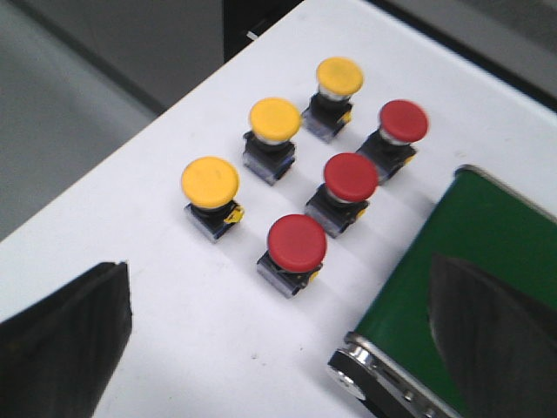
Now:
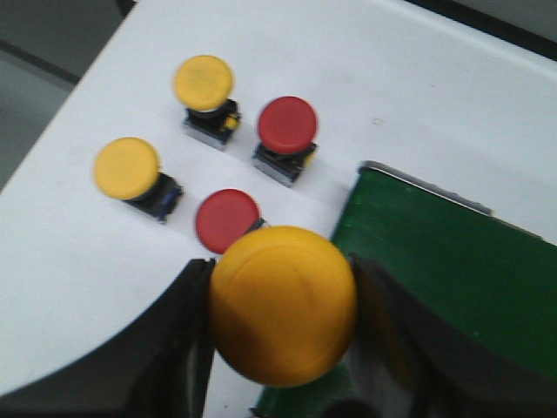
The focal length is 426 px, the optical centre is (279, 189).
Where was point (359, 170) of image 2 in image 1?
[456, 172]
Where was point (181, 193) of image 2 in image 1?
[287, 169]
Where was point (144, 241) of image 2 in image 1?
[249, 199]
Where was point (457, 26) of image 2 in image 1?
[532, 99]
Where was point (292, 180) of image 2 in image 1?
[387, 177]
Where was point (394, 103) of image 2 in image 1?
[475, 143]
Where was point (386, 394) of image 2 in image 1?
on the gripper
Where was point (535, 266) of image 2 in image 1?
out of view
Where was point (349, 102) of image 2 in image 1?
[437, 134]
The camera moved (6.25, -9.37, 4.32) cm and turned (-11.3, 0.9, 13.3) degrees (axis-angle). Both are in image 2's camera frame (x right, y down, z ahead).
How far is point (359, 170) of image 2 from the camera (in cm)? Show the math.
Same point in image 1: (456, 172)
Lens distortion: small
Without the rotation = (456, 172) rotated by (11.3, -0.9, -13.3) degrees = (436, 46)
Parallax in y = 46 - 170 = -124 px
Pixels from centre = 46 - 189 = -143 px
Depth = (focal length * move down - pixels from centre * move ahead) / parallax = (426 * (-9.37) - (-143) * 4.32) / (-124) = (-3991.62 - (-617.76)) / (-124) = -3373.86 / (-124) = 27.2 cm
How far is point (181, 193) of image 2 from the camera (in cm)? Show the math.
Same point in image 1: (287, 169)
Lens distortion: small
Without the rotation = (287, 169) rotated by (11.3, -0.9, -13.3) degrees = (266, 83)
Parallax in y = 83 - 193 = -110 px
Pixels from centre = 83 - 189 = -106 px
Depth = (focal length * move down - pixels from centre * move ahead) / parallax = (426 * (-9.37) - (-106) * 4.32) / (-110) = (-3991.62 - (-457.92)) / (-110) = -3533.7 / (-110) = 32.1 cm
